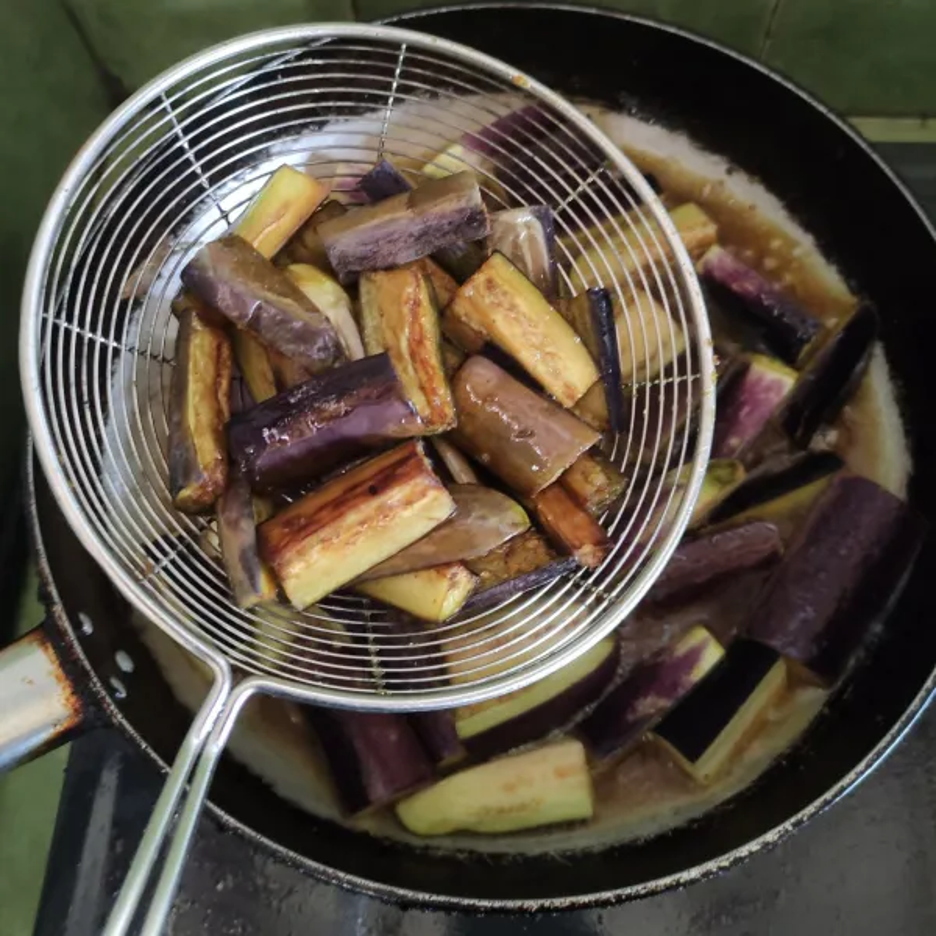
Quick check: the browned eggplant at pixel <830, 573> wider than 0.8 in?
yes

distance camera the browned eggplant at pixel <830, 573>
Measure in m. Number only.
0.438

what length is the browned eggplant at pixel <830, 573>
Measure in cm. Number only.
6.0

